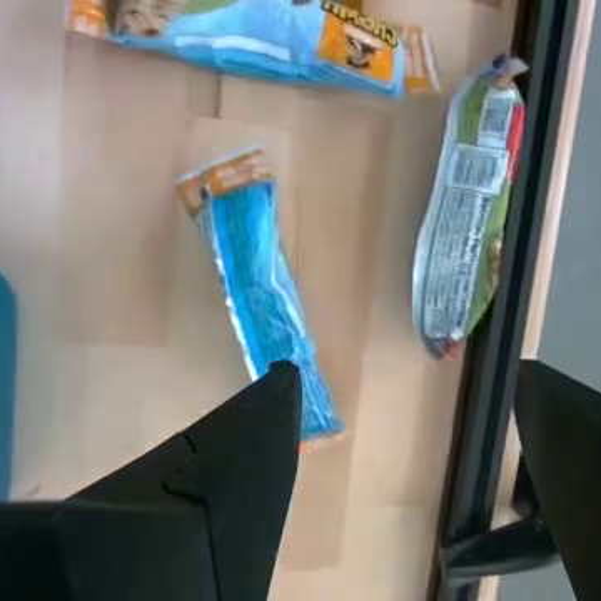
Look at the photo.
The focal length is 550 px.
In the real world, the longest dimension of the silvery-green bar near 468,211 is about 0.132 meters.
Along the camera's viewing axis, the silvery-green bar near 468,211 is 0.240 meters out.
The wooden tabletop near 89,199 sits 0.219 meters from the camera.
The distance between the camera and the blue wrapped bar near 261,286 comes out to 0.213 meters.
From the image, the width of the silvery-green bar near 468,211 is estimated at 0.035 meters.
The camera sees the blue-orange bar near 256,39 at a depth of 0.200 meters.
